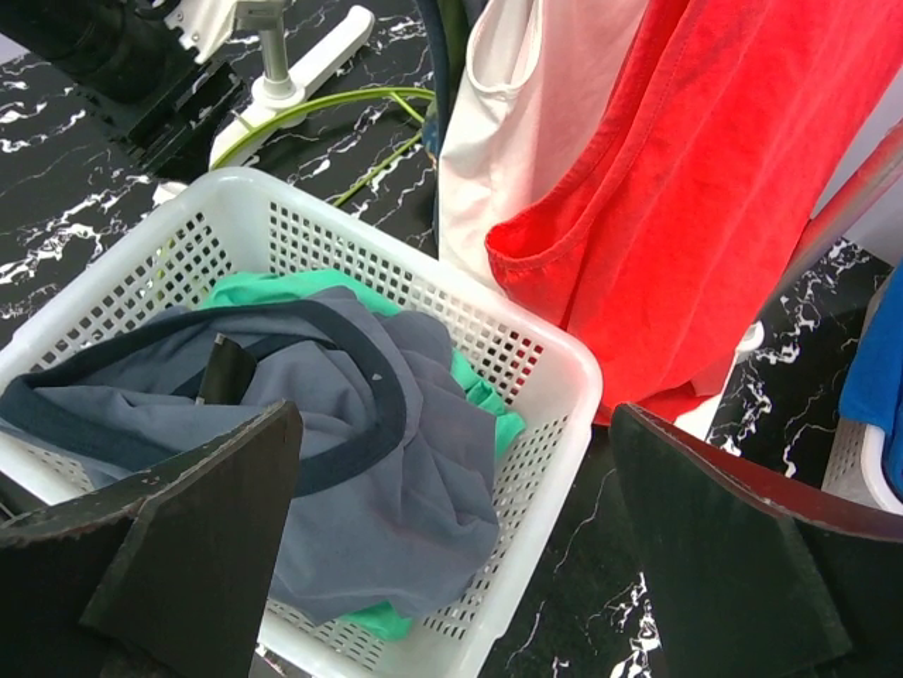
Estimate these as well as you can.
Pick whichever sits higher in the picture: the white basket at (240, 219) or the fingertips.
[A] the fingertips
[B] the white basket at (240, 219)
B
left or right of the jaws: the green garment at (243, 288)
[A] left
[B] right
A
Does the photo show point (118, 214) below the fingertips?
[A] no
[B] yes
A
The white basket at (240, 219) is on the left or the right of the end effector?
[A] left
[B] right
A
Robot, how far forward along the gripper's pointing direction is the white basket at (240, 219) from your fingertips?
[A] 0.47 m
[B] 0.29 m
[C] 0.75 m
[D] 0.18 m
B
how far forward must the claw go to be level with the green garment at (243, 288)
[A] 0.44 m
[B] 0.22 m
B
